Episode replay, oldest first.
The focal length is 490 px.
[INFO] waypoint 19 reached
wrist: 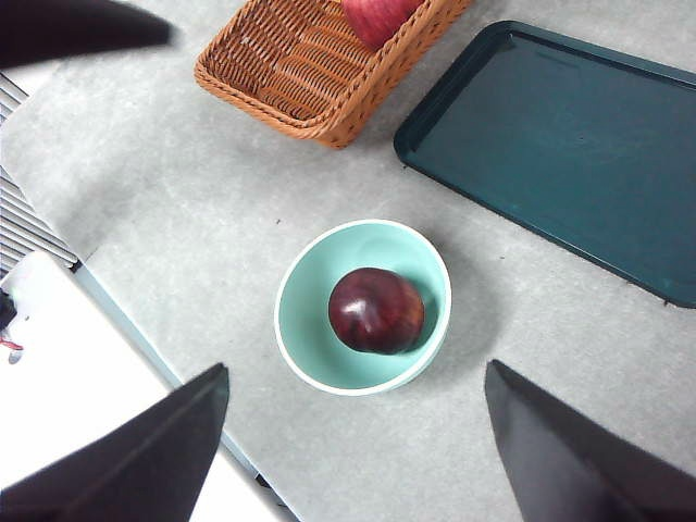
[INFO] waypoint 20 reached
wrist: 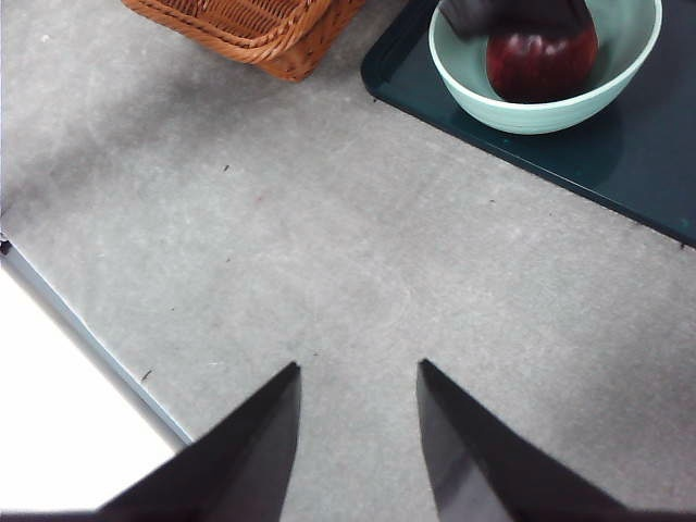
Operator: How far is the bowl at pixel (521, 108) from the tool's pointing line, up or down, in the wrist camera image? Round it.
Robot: Up by 5 centimeters
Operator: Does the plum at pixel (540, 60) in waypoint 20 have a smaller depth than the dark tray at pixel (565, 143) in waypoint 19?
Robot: Yes
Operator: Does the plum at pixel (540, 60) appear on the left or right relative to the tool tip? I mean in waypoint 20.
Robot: Right
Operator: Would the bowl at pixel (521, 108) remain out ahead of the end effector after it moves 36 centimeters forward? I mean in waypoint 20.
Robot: No
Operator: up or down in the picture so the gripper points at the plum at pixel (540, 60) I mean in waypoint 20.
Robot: Up
